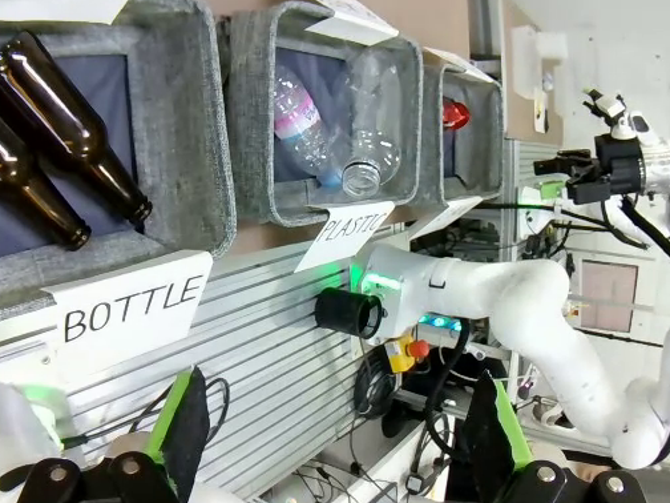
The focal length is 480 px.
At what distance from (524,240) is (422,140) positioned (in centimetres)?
139.9

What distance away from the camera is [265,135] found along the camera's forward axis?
1.414ft

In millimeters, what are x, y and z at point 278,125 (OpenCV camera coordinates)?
(-62, -142, 528)

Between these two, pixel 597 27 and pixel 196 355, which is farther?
pixel 597 27

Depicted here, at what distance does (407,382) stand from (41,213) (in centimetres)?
105.5

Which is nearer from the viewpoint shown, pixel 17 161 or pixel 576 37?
pixel 17 161

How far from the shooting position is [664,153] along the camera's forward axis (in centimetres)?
58.5

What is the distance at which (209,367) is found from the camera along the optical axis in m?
0.704

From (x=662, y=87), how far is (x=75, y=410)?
3.452 m

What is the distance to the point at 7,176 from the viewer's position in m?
0.284

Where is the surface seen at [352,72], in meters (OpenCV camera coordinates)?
(0.027, -0.250, 0.644)

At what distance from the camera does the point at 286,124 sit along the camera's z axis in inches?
20.71

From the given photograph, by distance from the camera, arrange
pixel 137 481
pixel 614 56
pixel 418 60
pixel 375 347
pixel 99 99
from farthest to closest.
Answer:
pixel 614 56
pixel 375 347
pixel 418 60
pixel 99 99
pixel 137 481

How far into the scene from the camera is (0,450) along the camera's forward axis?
1.085 feet

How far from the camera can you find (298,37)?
1.737 feet

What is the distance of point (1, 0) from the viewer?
0.236 meters

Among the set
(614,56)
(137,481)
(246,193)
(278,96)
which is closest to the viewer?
(137,481)

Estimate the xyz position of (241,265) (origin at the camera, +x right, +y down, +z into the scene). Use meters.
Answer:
(-0.145, 0.021, 0.738)

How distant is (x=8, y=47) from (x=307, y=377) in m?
0.765

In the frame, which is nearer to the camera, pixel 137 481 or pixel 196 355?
pixel 137 481

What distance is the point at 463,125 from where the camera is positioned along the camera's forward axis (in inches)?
34.62

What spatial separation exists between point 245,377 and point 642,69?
10.512ft

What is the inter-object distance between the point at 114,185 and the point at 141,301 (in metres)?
0.108
